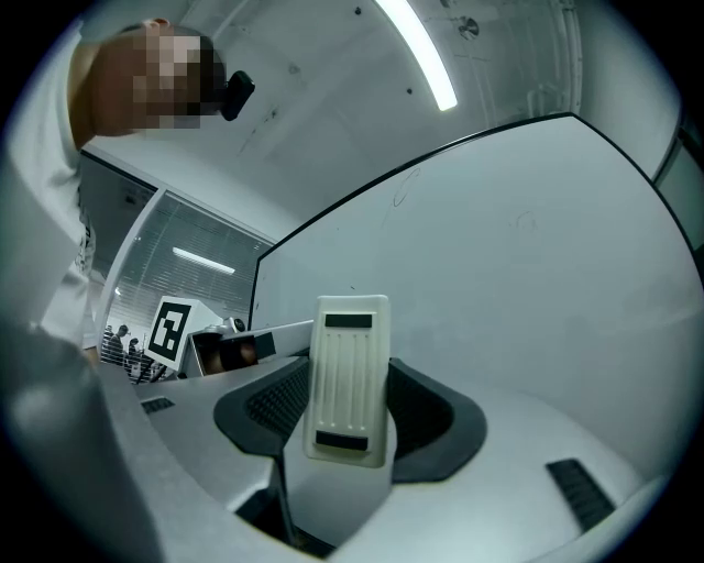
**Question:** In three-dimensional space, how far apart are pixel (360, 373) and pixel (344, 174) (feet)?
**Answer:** 9 feet

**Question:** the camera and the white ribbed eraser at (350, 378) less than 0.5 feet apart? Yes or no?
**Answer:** yes

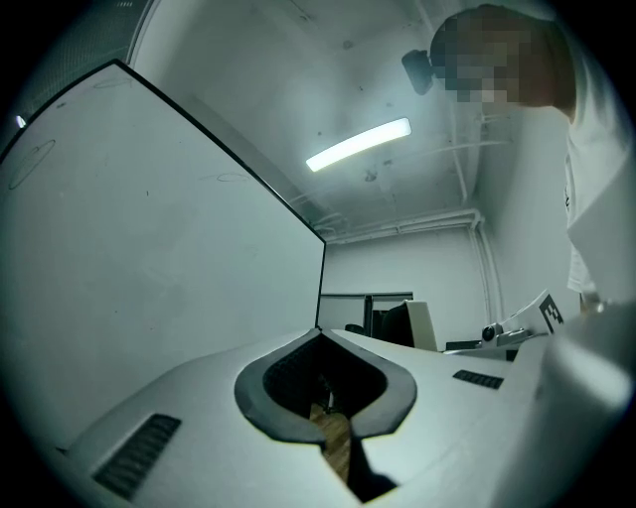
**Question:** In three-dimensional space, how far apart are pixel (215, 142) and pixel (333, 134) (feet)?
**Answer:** 7 feet

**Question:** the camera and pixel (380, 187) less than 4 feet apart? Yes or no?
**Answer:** no

